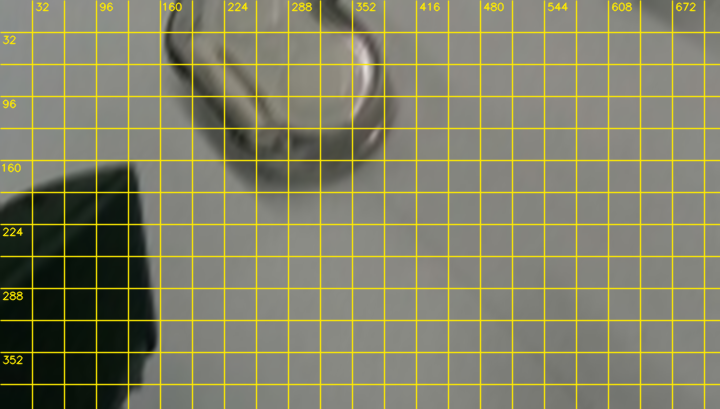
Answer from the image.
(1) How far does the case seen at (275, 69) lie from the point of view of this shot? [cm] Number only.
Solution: 19.7
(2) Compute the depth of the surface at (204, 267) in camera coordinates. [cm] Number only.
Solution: 20.2
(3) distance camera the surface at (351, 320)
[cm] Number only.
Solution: 18.7
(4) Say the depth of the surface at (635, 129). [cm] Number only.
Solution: 18.4
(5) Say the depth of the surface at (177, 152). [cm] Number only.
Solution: 21.7
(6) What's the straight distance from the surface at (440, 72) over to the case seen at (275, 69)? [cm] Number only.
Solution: 4.1
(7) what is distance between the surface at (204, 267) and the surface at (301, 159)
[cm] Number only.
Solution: 3.6
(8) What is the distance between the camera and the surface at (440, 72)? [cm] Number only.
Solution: 20.5
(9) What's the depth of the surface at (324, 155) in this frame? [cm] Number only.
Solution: 19.3
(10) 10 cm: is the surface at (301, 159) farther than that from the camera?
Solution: Yes.
